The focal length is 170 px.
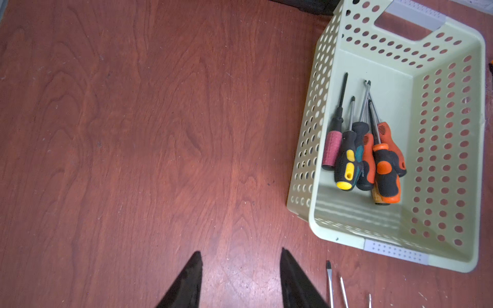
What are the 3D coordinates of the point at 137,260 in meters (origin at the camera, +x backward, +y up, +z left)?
(-0.222, -0.125, 0.136)

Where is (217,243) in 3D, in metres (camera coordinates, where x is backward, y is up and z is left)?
(-0.238, -0.111, 0.036)

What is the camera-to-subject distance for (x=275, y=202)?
25.6 cm

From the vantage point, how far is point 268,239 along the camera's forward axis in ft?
0.81

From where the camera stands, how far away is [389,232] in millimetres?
271

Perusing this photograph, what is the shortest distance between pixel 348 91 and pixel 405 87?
115 mm

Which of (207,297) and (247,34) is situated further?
(247,34)

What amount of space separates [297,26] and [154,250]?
39.2cm

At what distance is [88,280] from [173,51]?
308 mm

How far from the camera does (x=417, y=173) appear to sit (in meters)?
0.28

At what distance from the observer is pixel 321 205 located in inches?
10.38

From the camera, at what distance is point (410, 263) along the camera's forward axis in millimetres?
275

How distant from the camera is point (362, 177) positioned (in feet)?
0.84

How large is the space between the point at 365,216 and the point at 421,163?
0.12 meters

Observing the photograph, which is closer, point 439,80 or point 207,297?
point 207,297

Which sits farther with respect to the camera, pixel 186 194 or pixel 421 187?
pixel 421 187

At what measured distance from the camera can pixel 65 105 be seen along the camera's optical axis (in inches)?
9.09
